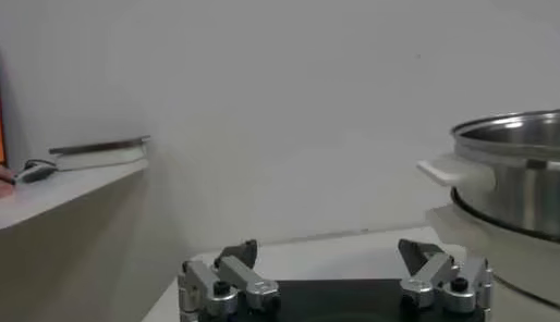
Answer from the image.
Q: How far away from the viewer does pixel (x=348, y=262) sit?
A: 593 mm.
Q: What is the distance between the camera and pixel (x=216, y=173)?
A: 705 mm.
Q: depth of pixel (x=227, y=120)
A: 683 mm.
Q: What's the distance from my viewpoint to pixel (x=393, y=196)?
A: 676 mm.
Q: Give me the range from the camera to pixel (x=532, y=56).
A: 601 mm.
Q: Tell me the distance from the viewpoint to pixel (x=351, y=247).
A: 643 mm.
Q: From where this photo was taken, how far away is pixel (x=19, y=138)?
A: 733 mm.
